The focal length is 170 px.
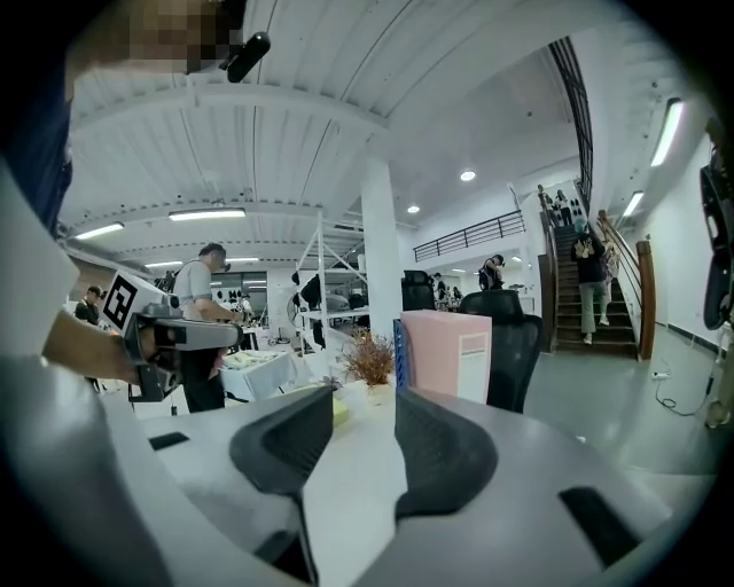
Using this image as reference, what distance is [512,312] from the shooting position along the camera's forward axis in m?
0.654

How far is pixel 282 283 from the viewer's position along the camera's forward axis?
5.311 m

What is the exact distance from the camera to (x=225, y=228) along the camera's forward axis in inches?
111.81

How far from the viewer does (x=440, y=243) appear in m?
6.782

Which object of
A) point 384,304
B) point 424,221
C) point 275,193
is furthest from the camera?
point 424,221

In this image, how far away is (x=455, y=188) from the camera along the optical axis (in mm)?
5361

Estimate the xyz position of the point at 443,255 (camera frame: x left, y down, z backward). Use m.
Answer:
(-3.167, -1.635, -6.698)

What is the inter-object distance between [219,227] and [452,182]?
270.72 inches

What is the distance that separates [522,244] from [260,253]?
25.362 ft

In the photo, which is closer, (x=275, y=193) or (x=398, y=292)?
(x=398, y=292)

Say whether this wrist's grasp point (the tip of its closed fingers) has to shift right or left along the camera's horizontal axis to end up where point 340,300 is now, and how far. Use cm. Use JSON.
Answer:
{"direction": "left", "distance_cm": 33.0}

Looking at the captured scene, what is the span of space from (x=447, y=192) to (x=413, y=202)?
1.367 metres

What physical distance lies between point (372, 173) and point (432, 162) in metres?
3.779

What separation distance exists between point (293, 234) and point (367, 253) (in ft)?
9.516

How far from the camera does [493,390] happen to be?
0.655 metres

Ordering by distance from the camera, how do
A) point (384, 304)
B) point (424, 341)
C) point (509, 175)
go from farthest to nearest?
1. point (509, 175)
2. point (384, 304)
3. point (424, 341)

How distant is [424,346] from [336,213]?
289.1 cm

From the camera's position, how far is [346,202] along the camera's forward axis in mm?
2381

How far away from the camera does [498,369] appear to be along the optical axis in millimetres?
666

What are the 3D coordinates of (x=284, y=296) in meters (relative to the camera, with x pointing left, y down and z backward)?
(2.662, 0.060, -5.311)

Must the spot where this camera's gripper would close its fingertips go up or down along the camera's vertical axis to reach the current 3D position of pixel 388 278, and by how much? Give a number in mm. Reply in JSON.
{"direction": "up", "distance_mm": 204}

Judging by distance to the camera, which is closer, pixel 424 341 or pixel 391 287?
pixel 424 341

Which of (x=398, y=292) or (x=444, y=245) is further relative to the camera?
(x=444, y=245)

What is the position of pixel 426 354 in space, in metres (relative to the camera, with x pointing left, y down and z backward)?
(-0.096, 0.098, -0.263)

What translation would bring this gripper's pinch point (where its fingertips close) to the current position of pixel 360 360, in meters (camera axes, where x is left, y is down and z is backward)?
(0.010, 0.135, -0.366)

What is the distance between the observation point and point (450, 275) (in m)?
7.069

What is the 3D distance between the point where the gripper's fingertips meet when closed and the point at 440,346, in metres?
0.152
